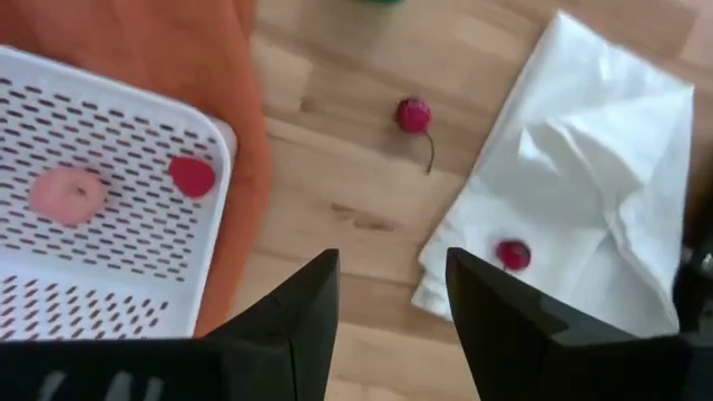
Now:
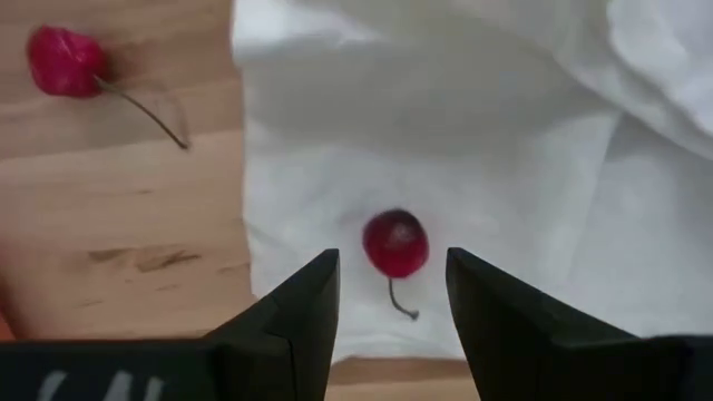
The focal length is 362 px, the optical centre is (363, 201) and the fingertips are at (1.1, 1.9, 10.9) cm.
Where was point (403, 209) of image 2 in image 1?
[524, 240]
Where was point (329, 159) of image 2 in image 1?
[502, 207]
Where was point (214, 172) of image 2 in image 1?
[433, 189]
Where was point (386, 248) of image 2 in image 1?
[509, 254]
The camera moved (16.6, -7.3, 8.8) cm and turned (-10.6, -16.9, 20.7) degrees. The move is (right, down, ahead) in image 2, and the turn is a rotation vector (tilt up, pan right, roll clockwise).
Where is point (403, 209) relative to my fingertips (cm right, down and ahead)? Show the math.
Same point in image 1: (524, 240)
Lens distortion: small
Corrected for the turn = (524, 240) rotated by (10.6, 16.9, -20.7) degrees = (669, 80)
Disparity in x = 669 - 403 = 266 px
Pixels from centre = 669 - 363 = 306 px
Depth = (focal length · move right - pixels from centre · move ahead) / disparity = (362 · 16.6 - 306 · 8.8) / 266 = (6009.2 - 2692.8) / 266 = 3316.4 / 266 = 12.5 cm
Right of the camera = (x - centre x) · depth / focal length = (403 - 363) · 12.5 / 362 = 1.4 cm
Down from the camera = (y - centre y) · depth / focal length = (209 - 201) · 12.5 / 362 = 0.3 cm
From the fingertips = (right, down, depth) - fingertips = (1.4, 0.3, 12.5) - (1.1, 1.9, 10.9) = (0.3, -1.6, 1.6) cm
Between the fingers? no
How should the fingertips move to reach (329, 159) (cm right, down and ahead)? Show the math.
Same point in image 1: (502, 207)
Lens distortion: small
Corrected for the turn = (502, 207) rotated by (10.6, 16.9, -20.7) degrees = (627, 53)
Disparity in x = 627 - 329 = 298 px
Pixels from centre = 627 - 363 = 264 px
Depth = (focal length · move right - pixels from centre · move ahead) / disparity = (362 · 16.6 - 264 · 8.8) / 298 = (6009.2 - 2323.2) / 298 = 3686 / 298 = 12.4 cm
Right of the camera = (x - centre x) · depth / focal length = (329 - 363) · 12.4 / 362 = -1.2 cm
Down from the camera = (y - centre y) · depth / focal length = (159 - 201) · 12.4 / 362 = -1.4 cm
From the fingertips = (right, down, depth) - fingertips = (-1.2, -1.4, 12.4) - (1.1, 1.9, 10.9) = (-2.3, -3.3, 1.5) cm
Between the fingers? no
